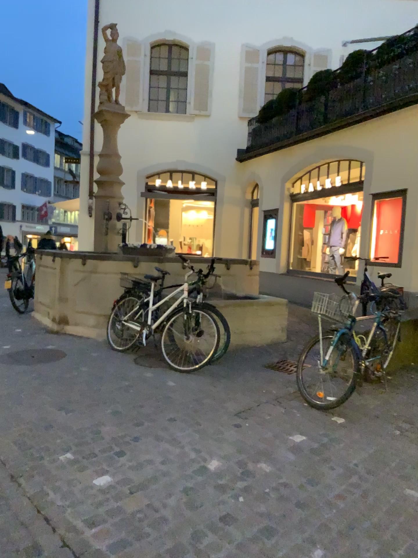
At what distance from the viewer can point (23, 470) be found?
2.72m

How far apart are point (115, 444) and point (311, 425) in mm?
1425

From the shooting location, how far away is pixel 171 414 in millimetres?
3588

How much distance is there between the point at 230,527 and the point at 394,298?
2.65 m

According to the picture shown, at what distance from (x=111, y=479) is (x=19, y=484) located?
0.50 m

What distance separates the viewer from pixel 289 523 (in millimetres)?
2270

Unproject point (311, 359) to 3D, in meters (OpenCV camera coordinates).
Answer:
(0.89, 0.75, 4.00)

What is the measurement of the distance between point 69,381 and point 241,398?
62.2 inches

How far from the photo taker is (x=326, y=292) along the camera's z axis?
4.07 meters

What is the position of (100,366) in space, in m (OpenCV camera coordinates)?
(-1.09, 0.94, 4.71)

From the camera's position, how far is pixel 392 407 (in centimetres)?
380

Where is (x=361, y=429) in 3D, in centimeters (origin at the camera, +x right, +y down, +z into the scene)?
(111, 114, 338)

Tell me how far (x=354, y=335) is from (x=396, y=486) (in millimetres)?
1341

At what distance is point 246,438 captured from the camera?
3.20m

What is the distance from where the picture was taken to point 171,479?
264 cm

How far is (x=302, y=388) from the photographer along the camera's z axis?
3.96 metres

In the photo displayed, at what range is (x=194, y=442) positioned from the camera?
10.2 ft
